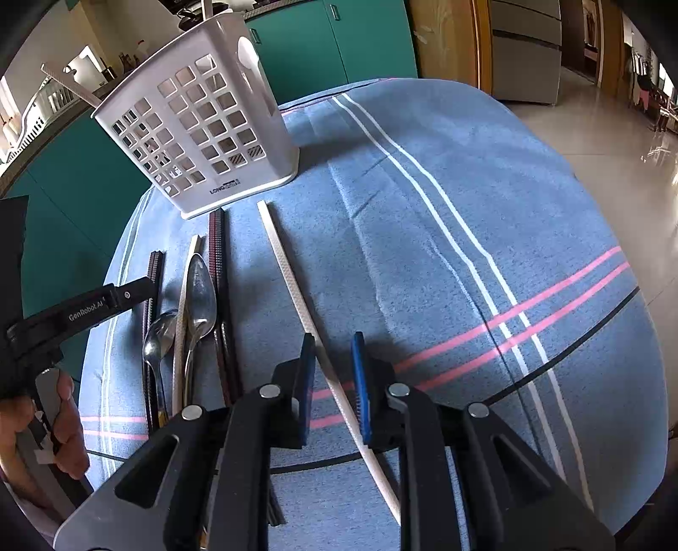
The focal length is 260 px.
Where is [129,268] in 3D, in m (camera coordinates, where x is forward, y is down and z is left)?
(0.228, -0.007, 0.233)

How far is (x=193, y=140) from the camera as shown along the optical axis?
0.547 ft

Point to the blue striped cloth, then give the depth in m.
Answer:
(423,237), 0.154 m

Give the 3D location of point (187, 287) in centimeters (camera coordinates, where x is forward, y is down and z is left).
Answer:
(16.0, 0.8, 10.2)

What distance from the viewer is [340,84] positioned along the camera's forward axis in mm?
1195

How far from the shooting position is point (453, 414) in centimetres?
7.0

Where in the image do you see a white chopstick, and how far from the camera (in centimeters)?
[296, 296], 15.4 centimeters

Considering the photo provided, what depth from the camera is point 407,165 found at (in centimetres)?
19.1

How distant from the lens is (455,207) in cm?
15.9

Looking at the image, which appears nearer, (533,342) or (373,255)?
(533,342)

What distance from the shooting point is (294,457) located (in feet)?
0.346

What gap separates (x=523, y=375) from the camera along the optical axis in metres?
0.096

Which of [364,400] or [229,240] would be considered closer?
[364,400]

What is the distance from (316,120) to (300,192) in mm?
129

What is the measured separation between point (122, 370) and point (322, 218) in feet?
0.707

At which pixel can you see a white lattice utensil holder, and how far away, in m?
[198,126], 0.157 m

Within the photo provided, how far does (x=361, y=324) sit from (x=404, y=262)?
4.5cm

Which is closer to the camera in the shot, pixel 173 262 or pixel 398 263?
pixel 398 263

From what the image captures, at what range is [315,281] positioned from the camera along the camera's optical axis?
6.22 inches

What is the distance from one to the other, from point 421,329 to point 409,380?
27mm
